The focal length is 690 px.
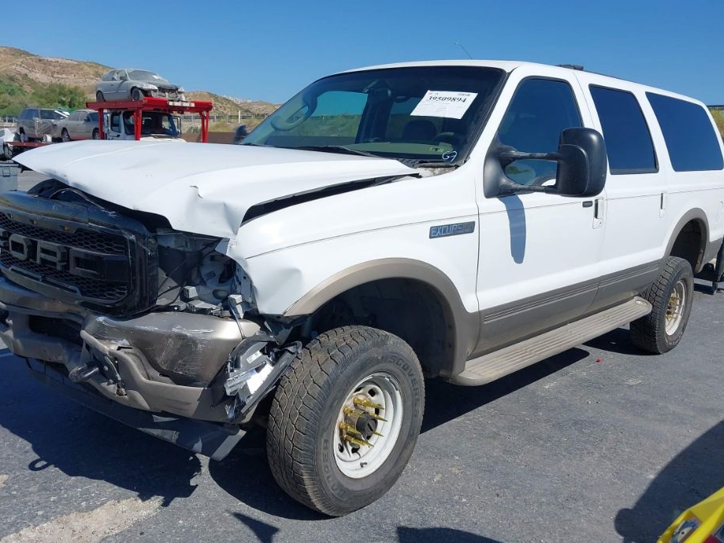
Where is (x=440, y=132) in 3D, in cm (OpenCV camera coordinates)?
(44, -78, 387)

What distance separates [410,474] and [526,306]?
3.99 feet

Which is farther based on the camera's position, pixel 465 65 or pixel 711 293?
pixel 711 293

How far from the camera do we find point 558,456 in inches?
157

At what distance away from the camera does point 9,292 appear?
133 inches

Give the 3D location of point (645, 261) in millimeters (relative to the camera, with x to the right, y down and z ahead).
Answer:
(2178, -78, 5303)

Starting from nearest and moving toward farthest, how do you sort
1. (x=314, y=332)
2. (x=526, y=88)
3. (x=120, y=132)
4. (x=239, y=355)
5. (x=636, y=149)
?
(x=239, y=355)
(x=314, y=332)
(x=526, y=88)
(x=636, y=149)
(x=120, y=132)

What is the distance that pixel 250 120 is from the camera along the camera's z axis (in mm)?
47799

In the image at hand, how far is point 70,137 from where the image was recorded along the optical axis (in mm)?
28528

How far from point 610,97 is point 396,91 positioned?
65.2 inches

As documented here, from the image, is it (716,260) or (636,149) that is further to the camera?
(716,260)

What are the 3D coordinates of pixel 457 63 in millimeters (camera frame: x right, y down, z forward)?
(587, -1280, 4272)

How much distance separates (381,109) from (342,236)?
165cm

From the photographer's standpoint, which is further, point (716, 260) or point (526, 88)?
point (716, 260)

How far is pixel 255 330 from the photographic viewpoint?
2826 millimetres

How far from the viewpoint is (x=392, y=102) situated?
14.1 feet

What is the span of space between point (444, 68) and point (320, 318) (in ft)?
5.92

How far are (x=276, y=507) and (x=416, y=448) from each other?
3.33 feet

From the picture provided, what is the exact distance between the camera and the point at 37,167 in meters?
3.47

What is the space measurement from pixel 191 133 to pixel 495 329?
4229 centimetres

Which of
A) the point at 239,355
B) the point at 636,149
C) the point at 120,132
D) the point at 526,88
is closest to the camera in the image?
the point at 239,355

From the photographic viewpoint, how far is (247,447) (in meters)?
3.88

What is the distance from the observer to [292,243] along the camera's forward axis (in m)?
2.79
